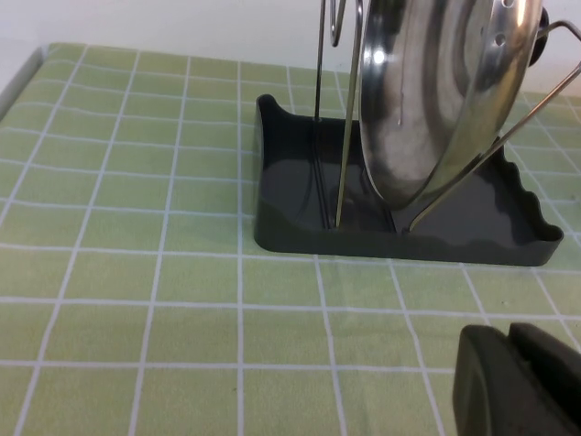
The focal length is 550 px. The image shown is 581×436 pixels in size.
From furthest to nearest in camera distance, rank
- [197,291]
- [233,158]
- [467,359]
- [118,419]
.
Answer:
[233,158]
[197,291]
[118,419]
[467,359]

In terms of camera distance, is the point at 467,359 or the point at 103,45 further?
the point at 103,45

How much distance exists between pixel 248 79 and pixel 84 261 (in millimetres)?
293

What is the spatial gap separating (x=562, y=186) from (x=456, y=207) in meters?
0.113

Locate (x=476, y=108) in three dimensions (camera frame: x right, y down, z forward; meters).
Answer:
(0.088, -0.052, 0.264)

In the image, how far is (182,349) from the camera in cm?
29.6

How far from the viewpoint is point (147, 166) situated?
423mm

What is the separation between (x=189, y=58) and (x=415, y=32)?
0.274m

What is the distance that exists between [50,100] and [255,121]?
17.9 cm

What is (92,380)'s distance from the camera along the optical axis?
10.84 inches

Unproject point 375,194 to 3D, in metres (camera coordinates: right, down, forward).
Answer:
(0.067, -0.018, 0.436)

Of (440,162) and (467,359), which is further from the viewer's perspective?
(440,162)

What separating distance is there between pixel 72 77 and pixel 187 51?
0.122 metres

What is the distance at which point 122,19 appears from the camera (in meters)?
0.556

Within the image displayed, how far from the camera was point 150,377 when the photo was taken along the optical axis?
281 millimetres

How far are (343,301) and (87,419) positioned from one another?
156 millimetres

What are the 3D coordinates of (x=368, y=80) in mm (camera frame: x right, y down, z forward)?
(60, -105, 424)

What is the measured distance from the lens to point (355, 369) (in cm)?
30.1

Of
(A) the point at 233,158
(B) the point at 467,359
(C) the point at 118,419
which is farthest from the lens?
(A) the point at 233,158

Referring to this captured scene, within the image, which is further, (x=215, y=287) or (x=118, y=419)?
(x=215, y=287)

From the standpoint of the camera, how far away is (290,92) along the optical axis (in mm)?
553

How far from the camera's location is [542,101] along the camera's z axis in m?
0.312

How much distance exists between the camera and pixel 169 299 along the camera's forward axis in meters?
0.322
